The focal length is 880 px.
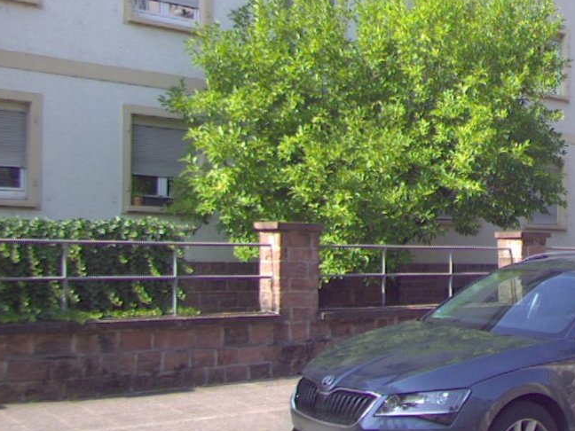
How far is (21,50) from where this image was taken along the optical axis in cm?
1447

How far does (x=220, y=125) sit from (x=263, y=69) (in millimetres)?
1142

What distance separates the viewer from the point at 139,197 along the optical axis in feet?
50.2

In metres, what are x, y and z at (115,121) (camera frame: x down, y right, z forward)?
(-1.44, -2.64, 15.13)

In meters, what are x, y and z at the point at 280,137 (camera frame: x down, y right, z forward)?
(-1.06, -0.05, 12.73)

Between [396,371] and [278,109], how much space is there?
8.60 meters

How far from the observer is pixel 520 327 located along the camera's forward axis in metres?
5.63

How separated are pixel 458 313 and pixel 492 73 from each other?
27.2ft

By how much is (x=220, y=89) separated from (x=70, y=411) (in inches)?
269

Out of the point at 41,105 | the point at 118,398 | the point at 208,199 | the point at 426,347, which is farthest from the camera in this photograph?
the point at 41,105

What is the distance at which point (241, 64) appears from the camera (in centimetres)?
1306

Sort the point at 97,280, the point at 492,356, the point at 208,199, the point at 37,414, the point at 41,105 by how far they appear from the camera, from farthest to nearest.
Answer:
the point at 41,105 > the point at 208,199 > the point at 97,280 > the point at 37,414 > the point at 492,356

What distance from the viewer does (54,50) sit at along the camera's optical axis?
14.7 meters

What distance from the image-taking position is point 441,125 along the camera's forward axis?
13.3m

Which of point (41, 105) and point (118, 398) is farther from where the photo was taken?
point (41, 105)

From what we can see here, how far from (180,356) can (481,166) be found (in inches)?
251

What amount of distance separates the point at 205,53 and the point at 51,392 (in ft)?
20.6

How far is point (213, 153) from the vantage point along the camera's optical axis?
1282cm

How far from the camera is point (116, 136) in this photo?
15.1 m

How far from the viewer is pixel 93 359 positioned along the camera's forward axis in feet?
28.2

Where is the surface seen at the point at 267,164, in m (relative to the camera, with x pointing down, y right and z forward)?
(-0.83, -0.29, 15.53)

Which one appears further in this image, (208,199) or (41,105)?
(41,105)

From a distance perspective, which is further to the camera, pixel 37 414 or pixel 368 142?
pixel 368 142
